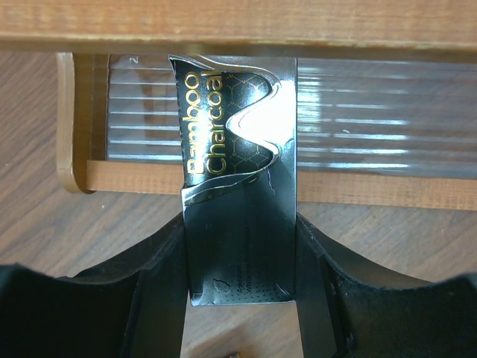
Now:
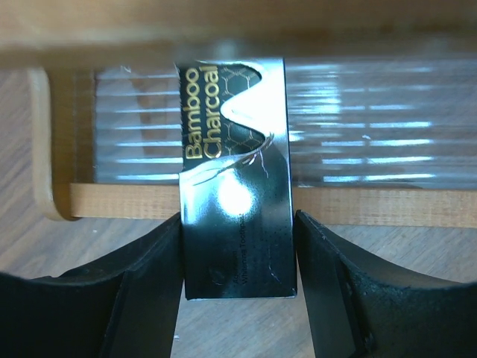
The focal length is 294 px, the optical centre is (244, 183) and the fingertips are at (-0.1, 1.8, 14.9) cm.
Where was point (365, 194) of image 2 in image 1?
[343, 177]
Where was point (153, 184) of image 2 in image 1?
[162, 163]
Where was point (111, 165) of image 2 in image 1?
[122, 145]
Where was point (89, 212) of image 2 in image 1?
[103, 186]
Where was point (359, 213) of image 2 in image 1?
[338, 193]
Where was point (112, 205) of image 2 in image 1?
[124, 180]
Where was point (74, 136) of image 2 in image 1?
[91, 118]
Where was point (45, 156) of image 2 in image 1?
[68, 134]
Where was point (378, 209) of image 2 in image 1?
[354, 190]
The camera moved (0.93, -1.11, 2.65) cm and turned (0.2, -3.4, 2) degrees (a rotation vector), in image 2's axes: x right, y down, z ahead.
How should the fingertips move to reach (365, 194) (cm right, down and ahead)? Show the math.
In image 1: (343, 177)
Lens distortion: small
Corrected for the turn = (343, 177) rotated by (-0.2, 3.4, -2) degrees = (363, 174)
Disparity in y = 174 - 194 = -20 px
Pixels from centre = 174 - 183 = -9 px
Depth = (focal length × move down - pixels from centre × move ahead) / disparity = (294 × (-1.11) - (-9) × 2.65) / (-20) = (-326.34 - (-23.85)) / (-20) = -302.49 / (-20) = 15.1 cm
Right of the camera = (x - centre x) × depth / focal length = (365 - 244) × 15.1 / 294 = 6.2 cm
Down from the camera = (y - centre y) × depth / focal length = (194 - 183) × 15.1 / 294 = 0.6 cm
From the fingertips = (right, down, depth) - fingertips = (6.2, 0.6, 15.1) - (-0.1, 1.8, 14.9) = (6.3, -1.2, 0.2) cm
Between the fingers? no
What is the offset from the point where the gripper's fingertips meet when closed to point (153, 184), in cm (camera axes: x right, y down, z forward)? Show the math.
In image 1: (162, 163)
Lens distortion: small
Corrected for the turn = (162, 163) rotated by (-0.2, 3.4, -2) degrees = (180, 167)
Disparity in x = 180 - 153 = 27 px
Pixels from centre = 180 - 244 = -64 px
Depth = (focal length × move right - pixels from centre × move ahead) / disparity = (294 × 0.93 - (-64) × 2.65) / 27 = (273.42 - (-169.6)) / 27 = 443.02 / 27 = 16.4 cm
Right of the camera = (x - centre x) × depth / focal length = (153 - 244) × 16.4 / 294 = -5.1 cm
Down from the camera = (y - centre y) × depth / focal length = (184 - 183) × 16.4 / 294 = 0.1 cm
From the fingertips = (right, down, depth) - fingertips = (-5.1, 0.1, 16.4) - (-0.1, 1.8, 14.9) = (-5.0, -1.7, 1.5) cm
Between the fingers? no
